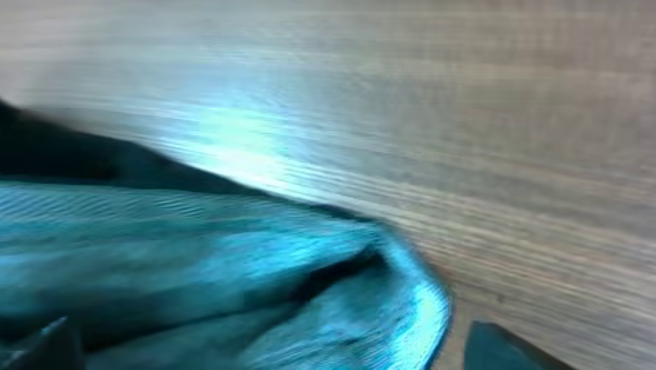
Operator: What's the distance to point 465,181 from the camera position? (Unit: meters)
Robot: 0.214 m
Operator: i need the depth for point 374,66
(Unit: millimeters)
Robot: 241 mm
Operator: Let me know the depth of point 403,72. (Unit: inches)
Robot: 9.2 in
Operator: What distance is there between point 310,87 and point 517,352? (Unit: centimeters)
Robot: 19.7 cm
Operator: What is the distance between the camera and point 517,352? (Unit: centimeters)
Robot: 8.0 cm
